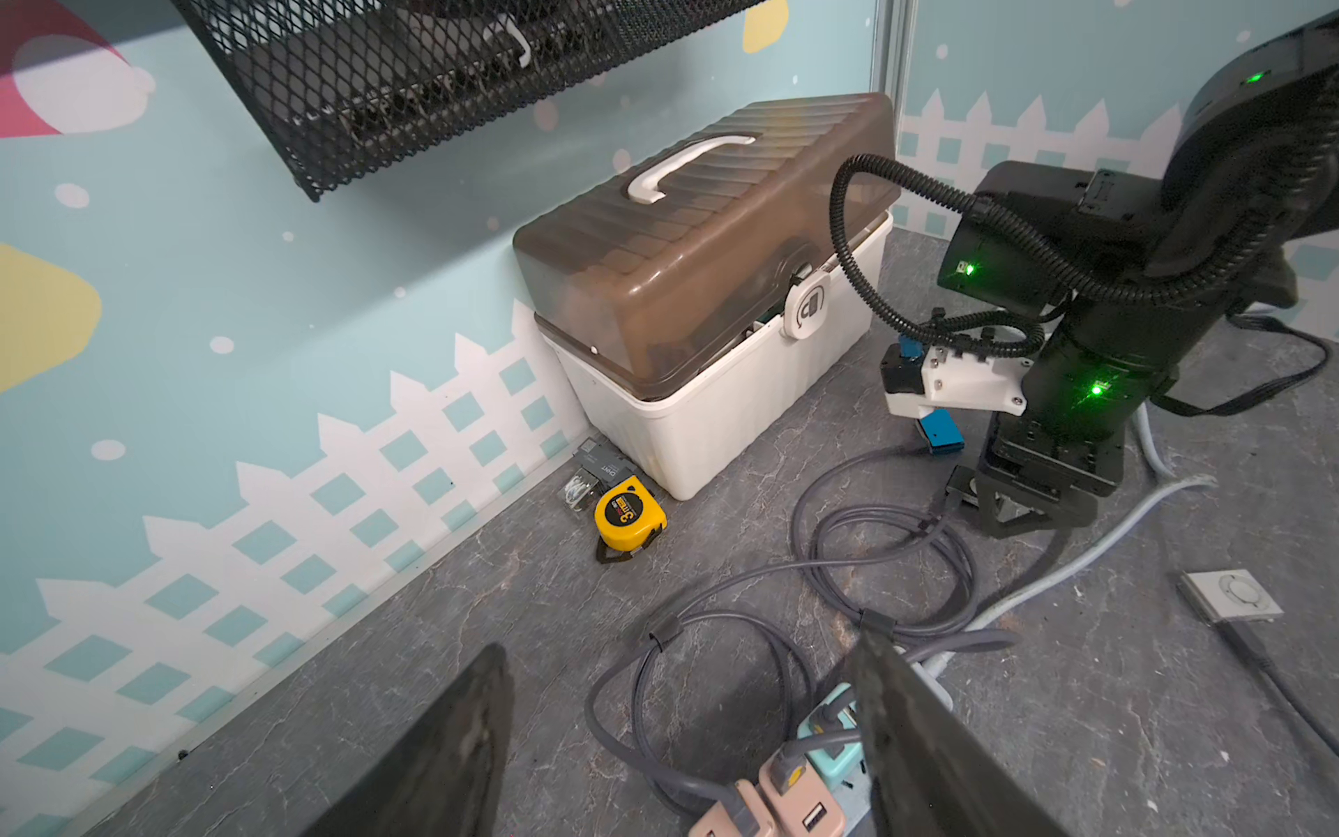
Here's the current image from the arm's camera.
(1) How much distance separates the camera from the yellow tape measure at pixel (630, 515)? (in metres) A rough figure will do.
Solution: The camera is 0.41 m from the yellow tape measure at pixel (630, 515).
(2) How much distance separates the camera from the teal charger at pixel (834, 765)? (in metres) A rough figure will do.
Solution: The camera is 0.25 m from the teal charger at pixel (834, 765).
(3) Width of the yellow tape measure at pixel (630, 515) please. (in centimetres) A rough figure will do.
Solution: About 6 cm, judging by the image.
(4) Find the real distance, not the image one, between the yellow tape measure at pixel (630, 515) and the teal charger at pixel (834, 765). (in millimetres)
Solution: I get 225 mm.
